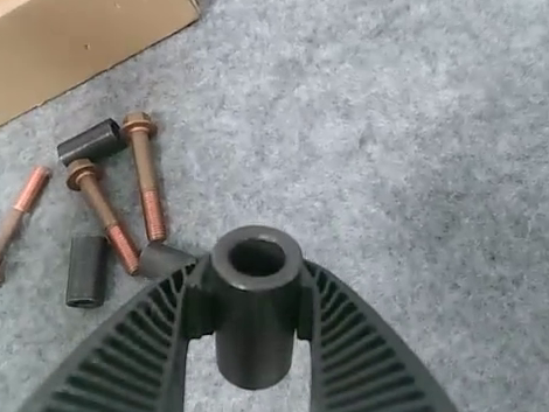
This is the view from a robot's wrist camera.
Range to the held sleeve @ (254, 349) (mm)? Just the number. 125
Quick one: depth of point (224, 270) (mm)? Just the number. 115
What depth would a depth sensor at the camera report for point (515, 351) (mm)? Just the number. 209
